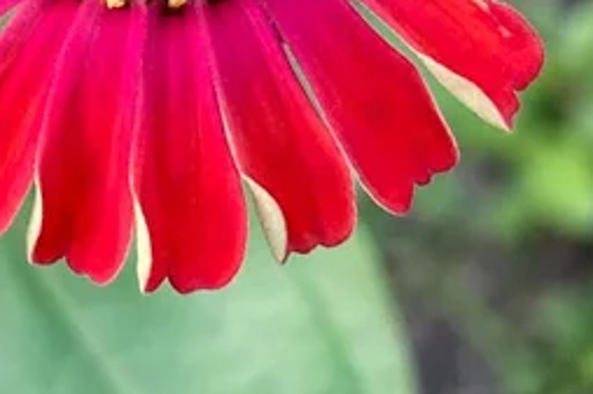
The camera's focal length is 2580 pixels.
what is distance between the red petal at column 185, row 164 and the surface at column 584, row 206
Use metres. Roughly is fine.
0.13 m
What depth would a depth sensor at the camera report for the red petal at column 185, row 164? Use metres. Roughly is fine.
0.18 m
the depth at the surface at column 570, row 115? Use metres. Roughly is fine.
0.32 m
Between the surface at column 117, row 362 and the surface at column 584, row 206, which is nearer the lens?
the surface at column 117, row 362
So how far away from us is the surface at column 440, row 348 in this picture? Use metres. Roughly is fine.
0.33 m
What distance separates the surface at column 117, row 362 from the surface at column 440, row 348? Use metres. Roughly is fine.
0.13 m
